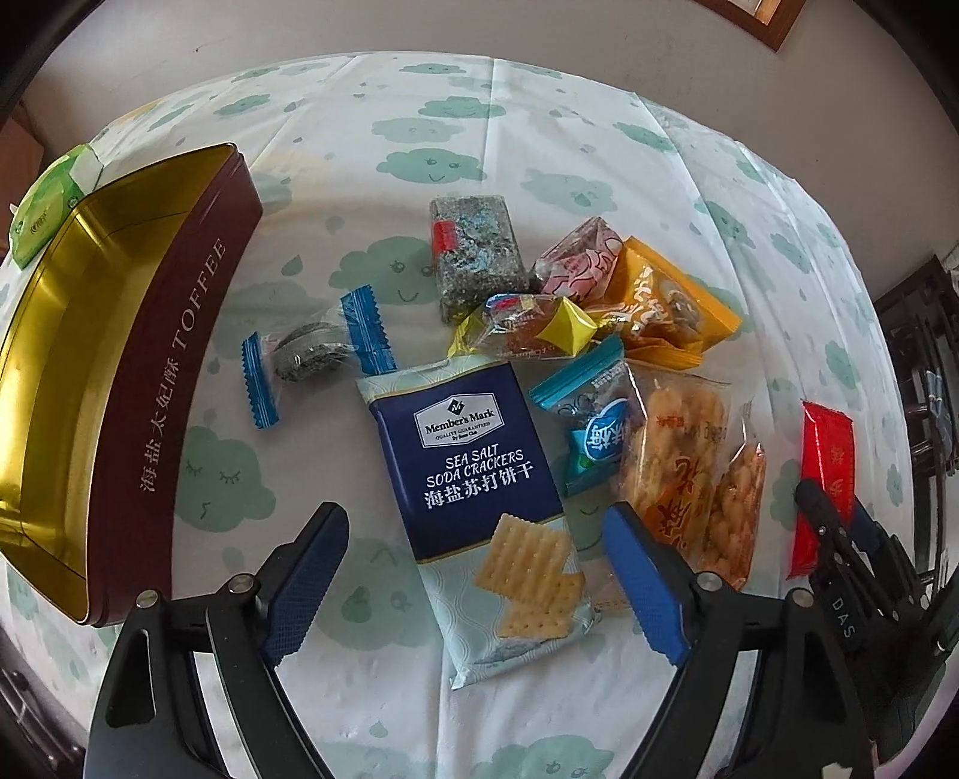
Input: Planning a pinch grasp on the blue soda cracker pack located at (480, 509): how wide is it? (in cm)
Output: 5.3cm
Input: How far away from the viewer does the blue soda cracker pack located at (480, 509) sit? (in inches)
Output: 4.8in
